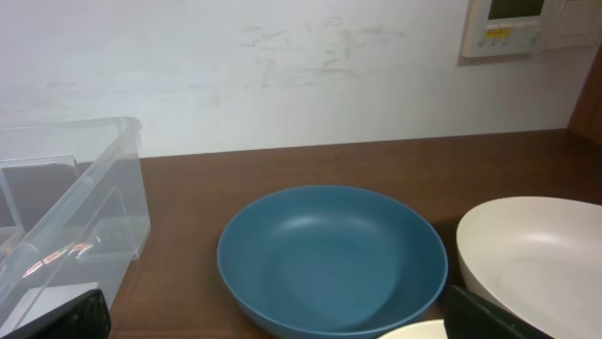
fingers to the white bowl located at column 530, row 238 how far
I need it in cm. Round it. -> Distance is 36 cm.
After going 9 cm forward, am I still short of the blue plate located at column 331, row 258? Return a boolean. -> True
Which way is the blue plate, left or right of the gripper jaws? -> Pretty sure it's right.
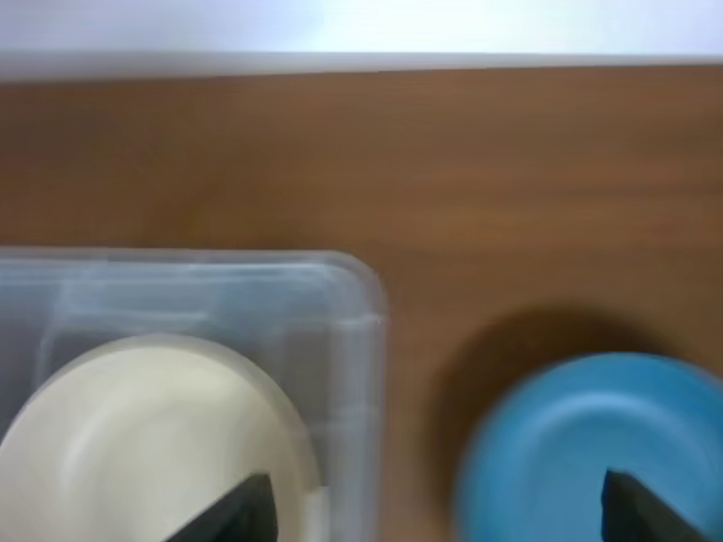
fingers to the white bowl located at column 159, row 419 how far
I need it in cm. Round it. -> Distance is 32 cm.
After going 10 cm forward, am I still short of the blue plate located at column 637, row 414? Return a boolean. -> True
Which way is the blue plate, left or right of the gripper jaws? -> Pretty sure it's right.
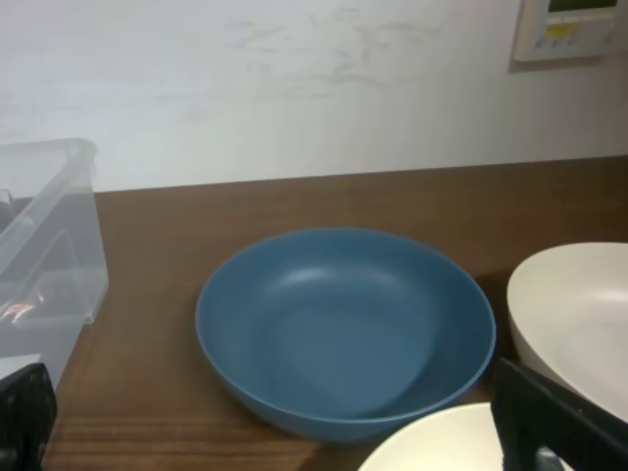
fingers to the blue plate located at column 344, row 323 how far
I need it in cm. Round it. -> Distance is 26 cm.
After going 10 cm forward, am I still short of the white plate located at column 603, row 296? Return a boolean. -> True
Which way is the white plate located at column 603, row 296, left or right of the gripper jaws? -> Pretty sure it's right.
